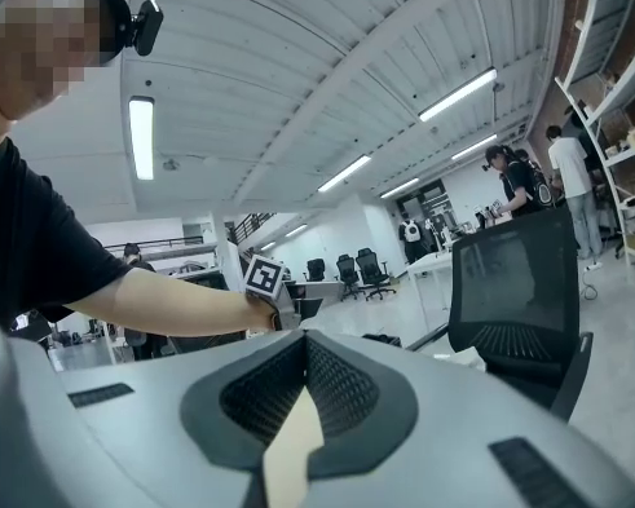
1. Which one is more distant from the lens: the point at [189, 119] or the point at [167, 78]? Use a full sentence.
Given the point at [189, 119] and the point at [167, 78], the farther one from the lens is the point at [189, 119].
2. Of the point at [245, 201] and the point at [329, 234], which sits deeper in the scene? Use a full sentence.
Depth comparison of the point at [245, 201] and the point at [329, 234]: the farther is the point at [329, 234].
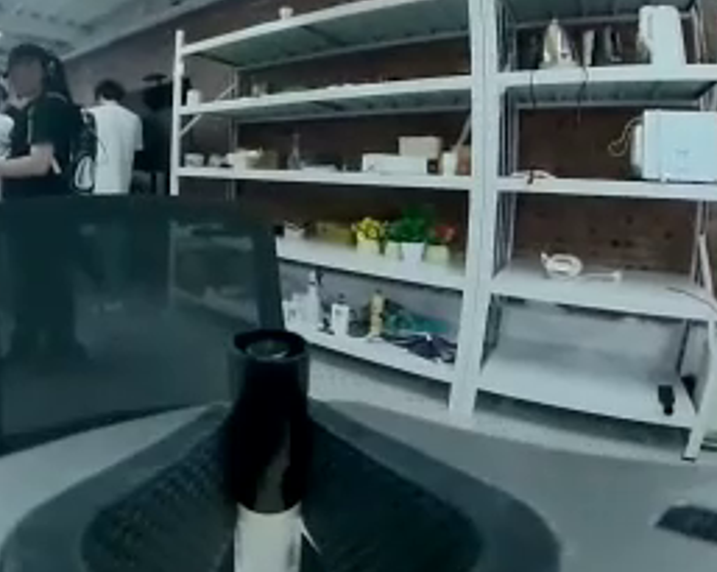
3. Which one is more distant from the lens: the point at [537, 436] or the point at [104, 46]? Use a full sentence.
Given the point at [537, 436] and the point at [104, 46], the farther one from the lens is the point at [104, 46].
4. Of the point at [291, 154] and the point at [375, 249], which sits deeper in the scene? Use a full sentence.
Depth comparison of the point at [291, 154] and the point at [375, 249]: the farther is the point at [291, 154].
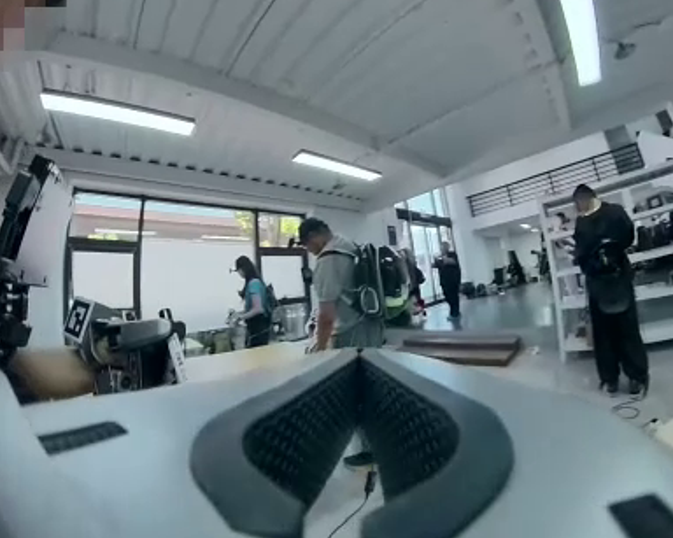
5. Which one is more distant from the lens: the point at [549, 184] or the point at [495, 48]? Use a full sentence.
Given the point at [549, 184] and the point at [495, 48], the farther one from the lens is the point at [549, 184].
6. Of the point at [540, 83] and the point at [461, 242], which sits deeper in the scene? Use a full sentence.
Depth comparison of the point at [540, 83] and the point at [461, 242]: the farther is the point at [461, 242].
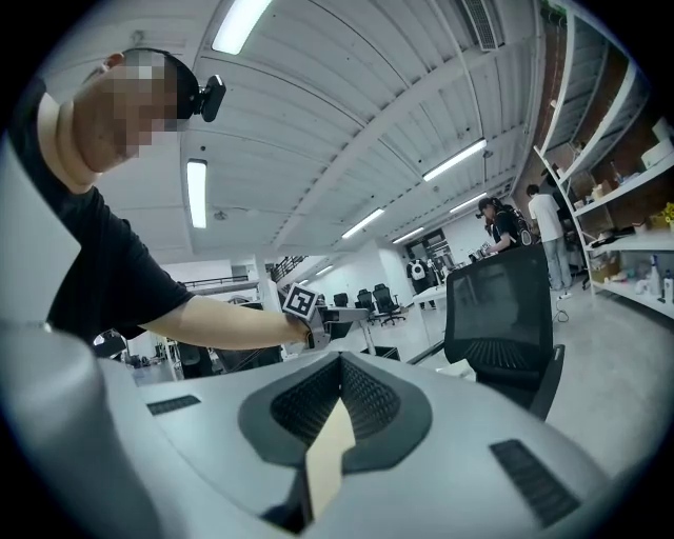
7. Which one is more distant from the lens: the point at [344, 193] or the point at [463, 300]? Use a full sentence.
Given the point at [344, 193] and the point at [463, 300], the farther one from the lens is the point at [344, 193].
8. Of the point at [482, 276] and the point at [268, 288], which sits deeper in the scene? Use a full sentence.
Depth comparison of the point at [482, 276] and the point at [268, 288]: the farther is the point at [268, 288].
